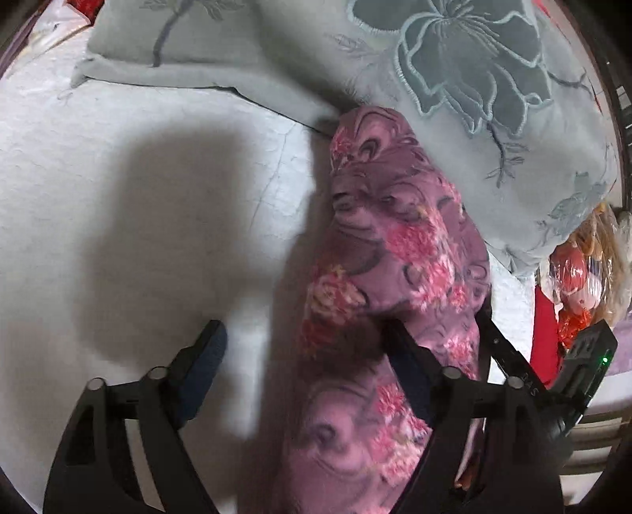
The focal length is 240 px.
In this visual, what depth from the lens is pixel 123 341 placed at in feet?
0.30

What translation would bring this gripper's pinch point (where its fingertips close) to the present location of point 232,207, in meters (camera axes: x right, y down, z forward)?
(-0.042, -0.065, 0.000)

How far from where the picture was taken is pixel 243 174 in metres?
0.14

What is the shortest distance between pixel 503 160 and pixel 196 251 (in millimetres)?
235

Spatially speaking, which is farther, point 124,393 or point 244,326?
point 244,326

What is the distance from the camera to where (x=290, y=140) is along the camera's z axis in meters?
0.16

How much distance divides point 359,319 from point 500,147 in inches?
7.00

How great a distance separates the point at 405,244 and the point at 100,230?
0.510 ft

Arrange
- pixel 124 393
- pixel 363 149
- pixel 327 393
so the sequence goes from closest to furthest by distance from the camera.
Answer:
1. pixel 124 393
2. pixel 327 393
3. pixel 363 149

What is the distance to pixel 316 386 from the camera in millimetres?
96

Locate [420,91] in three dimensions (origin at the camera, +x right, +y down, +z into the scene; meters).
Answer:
(0.073, -0.110, 0.117)

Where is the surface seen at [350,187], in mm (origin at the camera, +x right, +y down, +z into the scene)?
(23, -39, 123)

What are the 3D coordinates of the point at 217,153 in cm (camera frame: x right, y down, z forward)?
(-5.5, -6.6, 13.2)

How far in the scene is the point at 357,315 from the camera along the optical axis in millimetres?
104

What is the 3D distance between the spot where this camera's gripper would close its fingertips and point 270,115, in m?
0.14

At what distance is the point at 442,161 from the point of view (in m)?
0.16

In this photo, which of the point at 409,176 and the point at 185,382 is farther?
the point at 409,176

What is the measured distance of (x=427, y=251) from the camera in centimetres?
10.7

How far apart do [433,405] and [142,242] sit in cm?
14.5

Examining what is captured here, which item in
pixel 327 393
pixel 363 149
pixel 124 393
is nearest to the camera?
pixel 124 393

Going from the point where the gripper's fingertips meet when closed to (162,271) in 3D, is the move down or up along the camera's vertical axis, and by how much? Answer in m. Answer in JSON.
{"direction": "up", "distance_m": 0.029}

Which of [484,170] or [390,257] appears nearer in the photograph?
[390,257]

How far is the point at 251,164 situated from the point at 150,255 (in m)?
0.08

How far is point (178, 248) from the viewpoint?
0.11m

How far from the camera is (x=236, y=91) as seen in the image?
0.14 meters

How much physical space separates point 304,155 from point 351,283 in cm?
10.2

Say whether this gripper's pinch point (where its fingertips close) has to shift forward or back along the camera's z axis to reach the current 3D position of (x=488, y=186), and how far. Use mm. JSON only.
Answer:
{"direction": "forward", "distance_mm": 35}
